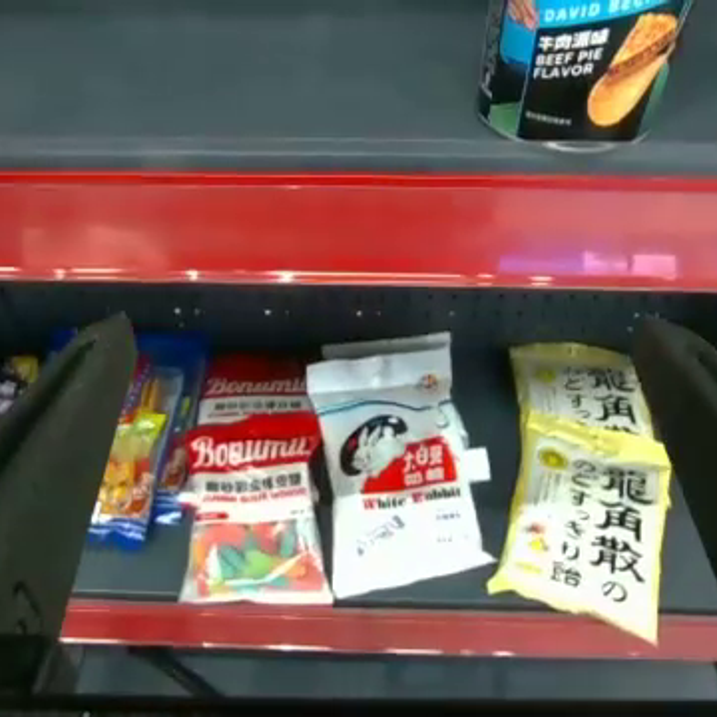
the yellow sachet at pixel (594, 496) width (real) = 12.3 centimeters
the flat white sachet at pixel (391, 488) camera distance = 57.0 centimeters
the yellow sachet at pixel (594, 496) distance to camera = 57.7 centimeters
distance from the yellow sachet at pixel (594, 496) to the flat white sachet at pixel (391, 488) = 18.0 centimeters
